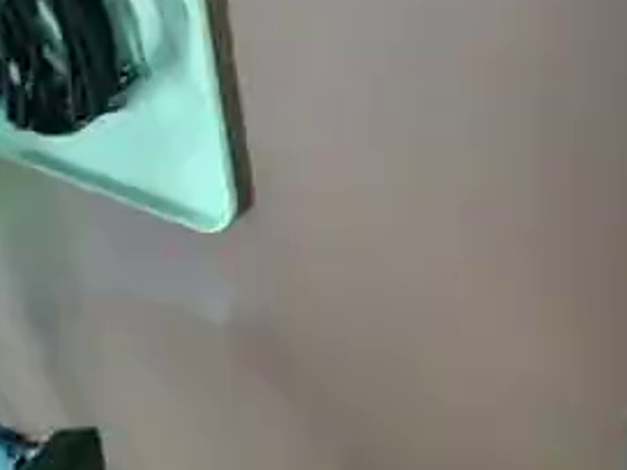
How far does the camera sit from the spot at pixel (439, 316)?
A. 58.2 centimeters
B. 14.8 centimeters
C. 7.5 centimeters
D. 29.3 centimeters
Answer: A. 58.2 centimeters
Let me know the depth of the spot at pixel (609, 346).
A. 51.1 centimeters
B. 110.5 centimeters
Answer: A. 51.1 centimeters
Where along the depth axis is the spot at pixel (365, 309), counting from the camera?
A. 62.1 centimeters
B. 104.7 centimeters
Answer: A. 62.1 centimeters
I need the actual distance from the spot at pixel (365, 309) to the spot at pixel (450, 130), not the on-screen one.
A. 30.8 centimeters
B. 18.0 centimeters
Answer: B. 18.0 centimeters
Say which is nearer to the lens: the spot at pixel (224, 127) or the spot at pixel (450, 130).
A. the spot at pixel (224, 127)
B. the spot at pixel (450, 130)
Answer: B. the spot at pixel (450, 130)
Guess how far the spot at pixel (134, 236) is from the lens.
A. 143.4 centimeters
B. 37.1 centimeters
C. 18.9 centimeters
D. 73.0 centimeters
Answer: D. 73.0 centimeters
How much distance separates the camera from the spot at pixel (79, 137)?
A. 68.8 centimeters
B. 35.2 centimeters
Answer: A. 68.8 centimeters
